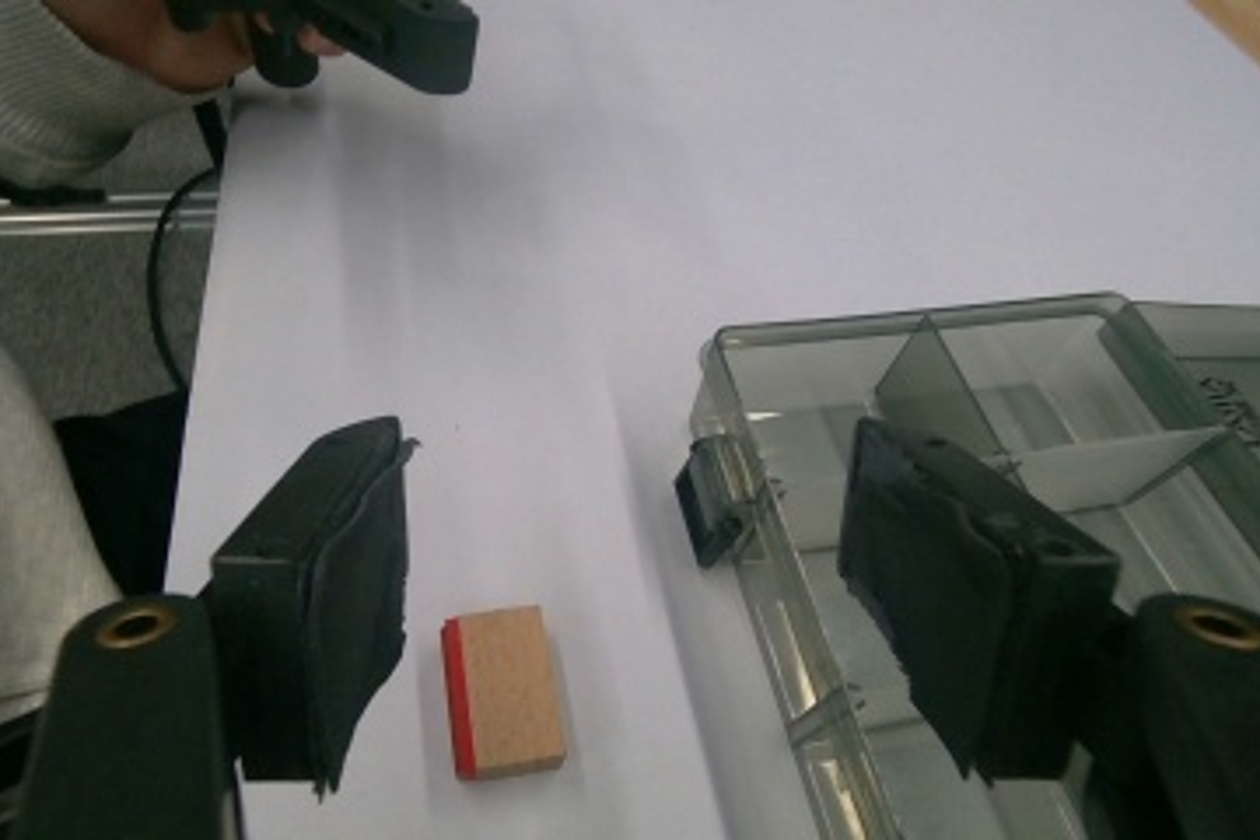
is the block @ <505, 691> thinner than 5 cm across
Answer yes or no.
yes

depth from camera for the block @ <505, 691>
[centimetres]
17.3

how long the block @ <505, 691> is in centimetres?
3.7

